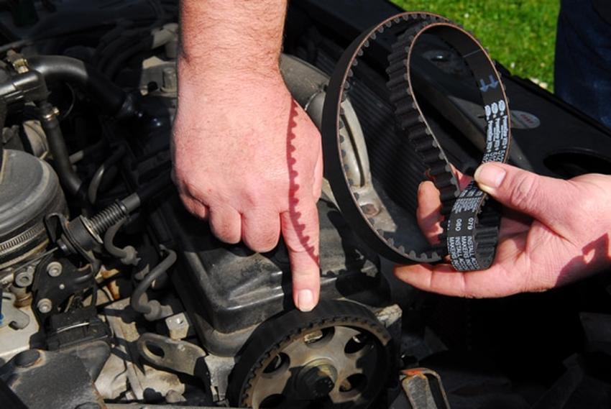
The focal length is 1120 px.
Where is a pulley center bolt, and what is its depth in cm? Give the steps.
Position in the image: (316, 379)
Opposite edges: (299, 393), (334, 366)
Size in the image = sqrt((334 - 299)^2 + (393 - 366)^2) = 44 px
Physical size: about 3.5 cm
Distance from the camera = focal length * physical size / size in the image = 1120 * 3.5 / 44 = 89.1 cm
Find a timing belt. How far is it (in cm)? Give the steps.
Position in the image: (472, 200)
Opposite edges: (405, 13), (481, 267)
Size in the image = sqrt((481 - 405)^2 + (267 - 13)^2) = 265 px
Physical size: about 23.0 cm
Distance from the camera = focal length * physical size / size in the image = 1120 * 23.0 / 265 = 97.2 cm
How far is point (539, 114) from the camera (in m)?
1.046
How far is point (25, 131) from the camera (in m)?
1.064
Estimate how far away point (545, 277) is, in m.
0.919
